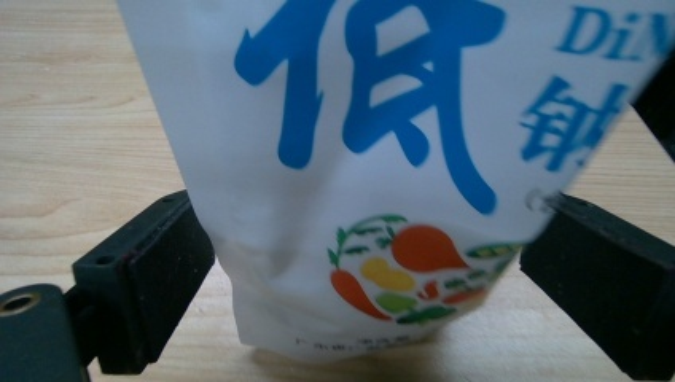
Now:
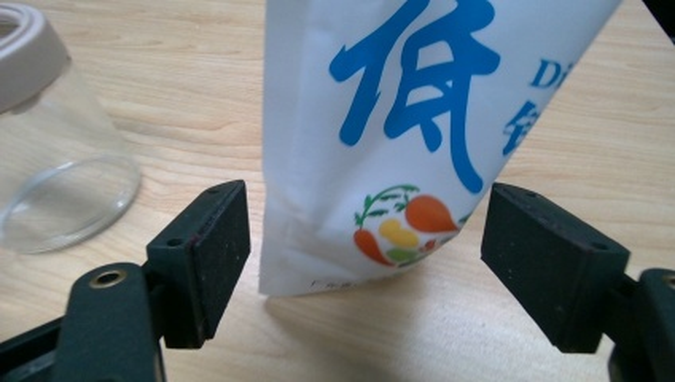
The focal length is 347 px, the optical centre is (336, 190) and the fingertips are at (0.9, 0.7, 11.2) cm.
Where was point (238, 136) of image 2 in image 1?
[74, 220]
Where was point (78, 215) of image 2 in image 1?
out of view
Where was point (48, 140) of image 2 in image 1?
out of view
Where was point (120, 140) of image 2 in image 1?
out of view
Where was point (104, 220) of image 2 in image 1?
out of view
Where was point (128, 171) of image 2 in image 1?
out of view
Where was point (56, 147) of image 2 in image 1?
out of view
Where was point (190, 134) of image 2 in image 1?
[9, 227]
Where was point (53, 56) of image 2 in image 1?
out of view
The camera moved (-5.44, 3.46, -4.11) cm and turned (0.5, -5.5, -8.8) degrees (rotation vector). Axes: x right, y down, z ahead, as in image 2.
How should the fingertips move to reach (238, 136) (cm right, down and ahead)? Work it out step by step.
Match in image 1: (74, 220)
Lens distortion: small
With the camera's turn undone = (74, 220) rotated by (-0.5, 5.5, 8.8) degrees = (121, 186)
Shift in x = 121 − 238 = -117 px
Pixels from centre = 121 − 336 = -215 px
Depth = (focal length × move right − pixels from centre × move ahead) / shift = (347 × (-5.44) − (-215) × (-4.11)) / (-117) = (-1887.68 − 883.65) / (-117) = -2771.33 / (-117) = 23.7 cm
Right of the camera ≈ -6.8 cm
Down from the camera ≈ -3.8 cm
Offset = (right, down, depth) − fingertips = (-6.8, -3.8, 23.7) − (0.9, 0.7, 11.2) = (-7.7, -4.5, 12.5) cm
Between the fingers? no
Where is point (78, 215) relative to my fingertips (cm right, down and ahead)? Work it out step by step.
Match in image 1: out of view, so can't triangulate
Depth by eye ≈ 17.0 cm
Right of the camera ≈ -12.8 cm
Down from the camera ≈ 1.2 cm
Offset = (right, down, depth) − fingertips = (-12.8, 1.2, 17.0) − (0.9, 0.7, 11.2) = (-13.7, 0.5, 5.8) cm
Between the fingers? no
